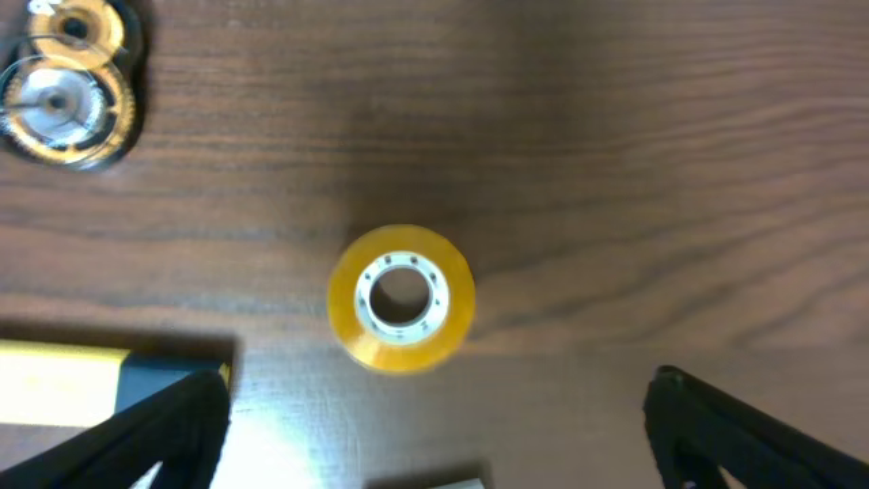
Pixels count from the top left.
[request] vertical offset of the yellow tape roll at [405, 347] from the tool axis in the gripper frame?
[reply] down by 3.2 centimeters
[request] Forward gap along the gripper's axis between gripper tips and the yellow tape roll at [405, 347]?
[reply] 6.1 centimeters
